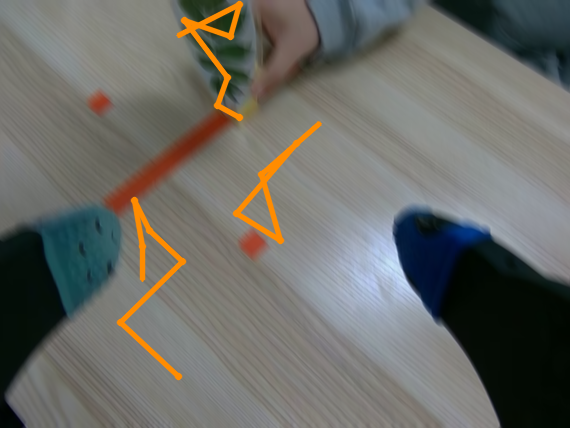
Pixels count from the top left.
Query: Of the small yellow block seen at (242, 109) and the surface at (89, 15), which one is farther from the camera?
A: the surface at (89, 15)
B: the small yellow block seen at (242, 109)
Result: A
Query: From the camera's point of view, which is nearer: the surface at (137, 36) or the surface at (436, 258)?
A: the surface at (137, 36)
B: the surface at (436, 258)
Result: B
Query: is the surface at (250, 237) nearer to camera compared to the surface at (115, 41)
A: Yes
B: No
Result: A
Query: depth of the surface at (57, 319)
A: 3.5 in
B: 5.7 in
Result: A
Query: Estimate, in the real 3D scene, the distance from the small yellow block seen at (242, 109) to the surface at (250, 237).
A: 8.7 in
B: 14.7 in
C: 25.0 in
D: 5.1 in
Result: D
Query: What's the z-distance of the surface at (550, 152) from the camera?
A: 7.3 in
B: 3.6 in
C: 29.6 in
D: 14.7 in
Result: D
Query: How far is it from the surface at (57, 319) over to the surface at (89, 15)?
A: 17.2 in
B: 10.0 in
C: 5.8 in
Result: A
